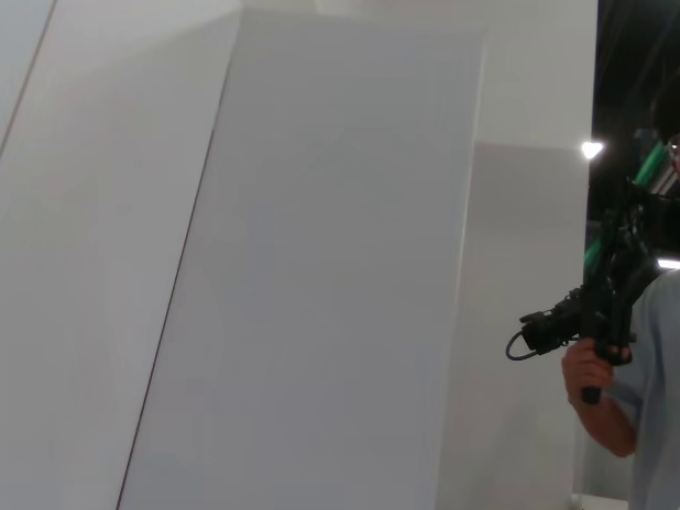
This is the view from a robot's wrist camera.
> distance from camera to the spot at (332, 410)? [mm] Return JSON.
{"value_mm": 900}
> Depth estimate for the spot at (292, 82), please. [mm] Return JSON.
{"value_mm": 1036}
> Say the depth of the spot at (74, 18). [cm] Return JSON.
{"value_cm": 67.5}
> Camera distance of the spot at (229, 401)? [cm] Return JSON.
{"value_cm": 90.0}
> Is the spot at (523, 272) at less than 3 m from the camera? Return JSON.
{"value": true}
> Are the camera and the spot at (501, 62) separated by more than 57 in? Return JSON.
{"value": true}
